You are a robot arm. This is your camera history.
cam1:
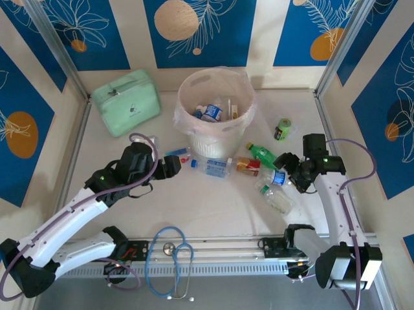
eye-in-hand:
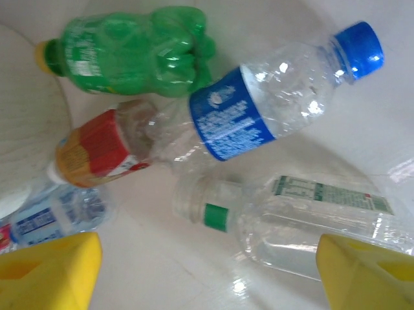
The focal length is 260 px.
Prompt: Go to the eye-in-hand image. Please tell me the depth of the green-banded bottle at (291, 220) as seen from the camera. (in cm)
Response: 16 cm

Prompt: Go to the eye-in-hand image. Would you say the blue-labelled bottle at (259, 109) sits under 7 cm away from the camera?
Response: no

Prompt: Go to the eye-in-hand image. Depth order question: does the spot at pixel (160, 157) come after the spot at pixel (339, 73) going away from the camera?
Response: yes

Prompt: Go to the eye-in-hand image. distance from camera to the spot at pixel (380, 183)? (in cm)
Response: 18 cm

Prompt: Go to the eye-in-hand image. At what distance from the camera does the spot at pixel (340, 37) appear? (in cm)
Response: 14 cm

